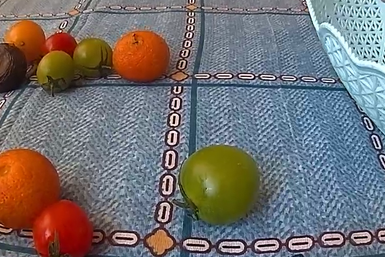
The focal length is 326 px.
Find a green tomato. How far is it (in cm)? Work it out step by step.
Pixel: (219, 184)
Edges: (179, 184), (260, 184)
Apparent size = 260 − 179 = 81 px
True size ≈ 3.5 cm
Distance from the camera = focal length × true size / apparent size = 326 × 3.5 / 81 = 14.1 cm
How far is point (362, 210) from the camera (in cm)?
13.6
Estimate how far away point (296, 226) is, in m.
0.14
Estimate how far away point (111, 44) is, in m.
0.27
